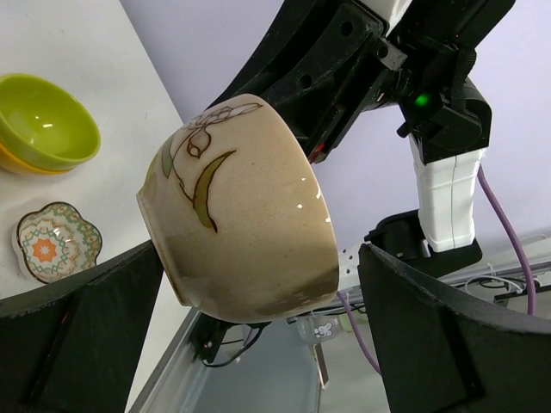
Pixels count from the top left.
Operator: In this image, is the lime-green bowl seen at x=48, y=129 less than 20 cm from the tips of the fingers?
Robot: No.
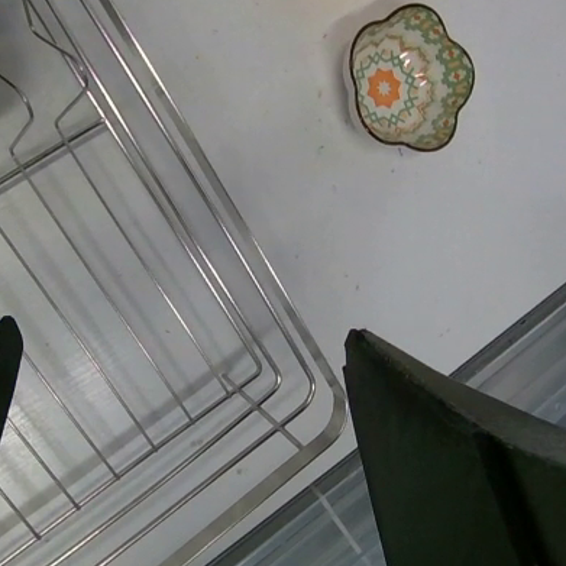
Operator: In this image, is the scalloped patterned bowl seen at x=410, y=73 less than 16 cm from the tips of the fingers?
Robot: No.
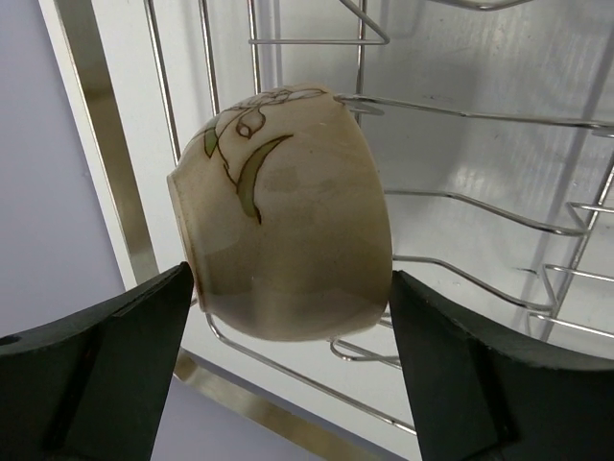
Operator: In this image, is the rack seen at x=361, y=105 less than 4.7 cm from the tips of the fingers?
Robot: No.
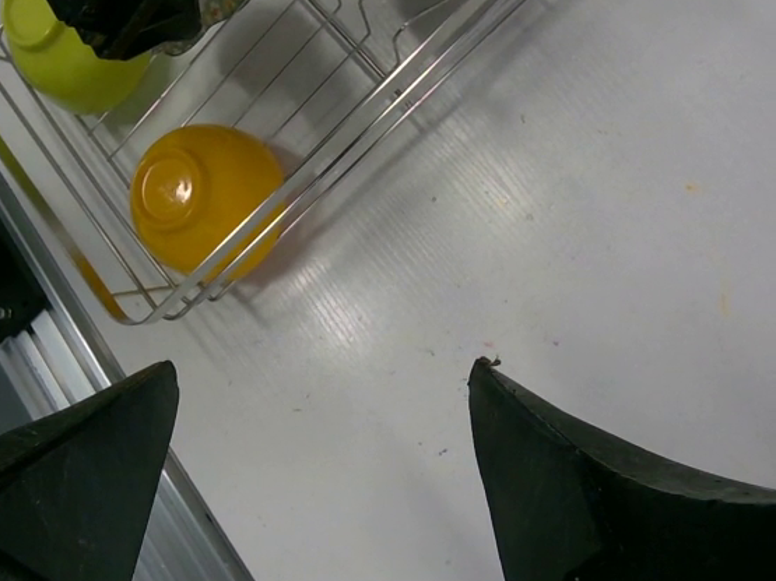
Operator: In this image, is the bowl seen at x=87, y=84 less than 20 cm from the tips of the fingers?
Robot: No.
